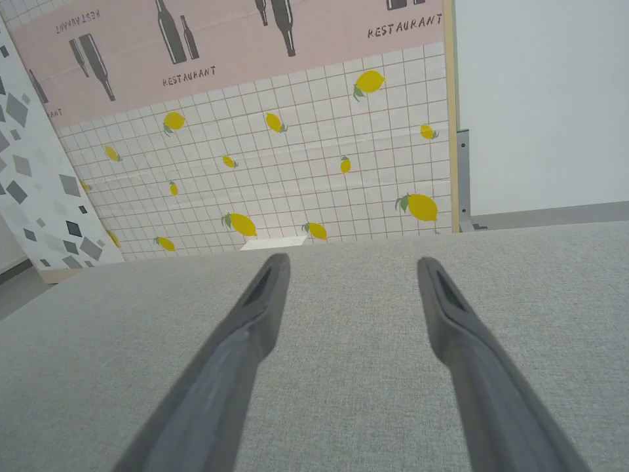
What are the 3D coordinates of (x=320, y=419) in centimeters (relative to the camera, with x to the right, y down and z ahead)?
(0.5, 12.6, 22.3)

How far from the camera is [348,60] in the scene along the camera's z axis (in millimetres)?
787

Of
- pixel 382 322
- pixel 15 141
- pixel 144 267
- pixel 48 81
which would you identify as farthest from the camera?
pixel 15 141

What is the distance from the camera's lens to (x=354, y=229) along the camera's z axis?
988 mm

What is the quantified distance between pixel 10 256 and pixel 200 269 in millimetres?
1855

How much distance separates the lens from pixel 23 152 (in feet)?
3.881

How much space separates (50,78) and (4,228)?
1106 millimetres

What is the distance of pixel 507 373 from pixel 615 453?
17.6cm

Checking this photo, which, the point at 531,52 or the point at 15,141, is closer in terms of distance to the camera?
the point at 531,52

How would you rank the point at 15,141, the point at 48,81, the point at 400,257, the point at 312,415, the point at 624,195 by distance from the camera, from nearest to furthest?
1. the point at 312,415
2. the point at 400,257
3. the point at 624,195
4. the point at 48,81
5. the point at 15,141

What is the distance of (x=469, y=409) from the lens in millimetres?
67

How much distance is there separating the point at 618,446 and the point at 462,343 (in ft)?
0.593

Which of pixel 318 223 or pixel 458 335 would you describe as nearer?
pixel 458 335

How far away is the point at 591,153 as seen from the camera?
0.865 meters

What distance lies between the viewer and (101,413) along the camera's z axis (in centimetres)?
27.9

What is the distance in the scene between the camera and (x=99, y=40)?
92.2 centimetres

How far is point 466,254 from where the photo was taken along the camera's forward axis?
36.6 centimetres

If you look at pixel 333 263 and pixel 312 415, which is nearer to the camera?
pixel 312 415

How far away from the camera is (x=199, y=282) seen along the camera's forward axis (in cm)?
44.9

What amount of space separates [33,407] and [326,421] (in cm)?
28.2

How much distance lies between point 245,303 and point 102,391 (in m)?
0.299

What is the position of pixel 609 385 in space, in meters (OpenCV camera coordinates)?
(0.189, 0.096, 0.188)

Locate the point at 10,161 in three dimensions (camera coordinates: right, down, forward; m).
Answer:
(-1.101, -0.270, 1.222)
